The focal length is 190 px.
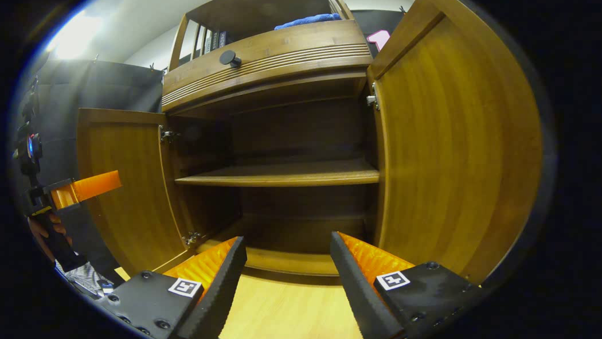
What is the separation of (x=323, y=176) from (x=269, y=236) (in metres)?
0.336

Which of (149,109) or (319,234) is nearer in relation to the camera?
(319,234)

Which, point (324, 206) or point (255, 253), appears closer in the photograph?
point (255, 253)

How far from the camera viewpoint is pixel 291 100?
1.541 ft

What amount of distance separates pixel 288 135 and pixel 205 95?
325 millimetres

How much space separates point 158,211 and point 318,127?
548 mm

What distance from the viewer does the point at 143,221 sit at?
30.4 centimetres

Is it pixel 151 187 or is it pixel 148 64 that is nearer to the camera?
pixel 151 187

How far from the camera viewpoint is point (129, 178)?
27.5 centimetres

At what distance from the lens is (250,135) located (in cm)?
62.7

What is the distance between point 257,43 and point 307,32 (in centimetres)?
10.3

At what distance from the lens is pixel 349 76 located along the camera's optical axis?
0.839ft

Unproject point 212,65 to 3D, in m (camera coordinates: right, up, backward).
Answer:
(-0.189, 0.260, -0.309)

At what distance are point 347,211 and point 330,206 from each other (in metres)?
0.064

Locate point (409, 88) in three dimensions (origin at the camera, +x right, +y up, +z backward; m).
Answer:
(0.101, 0.080, -0.129)

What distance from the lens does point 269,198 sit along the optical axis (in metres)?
0.670

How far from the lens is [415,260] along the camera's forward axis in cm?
12.9

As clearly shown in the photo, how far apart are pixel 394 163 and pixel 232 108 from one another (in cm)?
44.8

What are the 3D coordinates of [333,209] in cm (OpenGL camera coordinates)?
(11.6, -15.7, -61.4)

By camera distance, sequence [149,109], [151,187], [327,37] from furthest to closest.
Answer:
[149,109] → [151,187] → [327,37]

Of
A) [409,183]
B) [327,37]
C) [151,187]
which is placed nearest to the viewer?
[409,183]

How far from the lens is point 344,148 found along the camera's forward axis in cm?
56.2

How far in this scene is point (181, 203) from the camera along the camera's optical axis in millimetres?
422
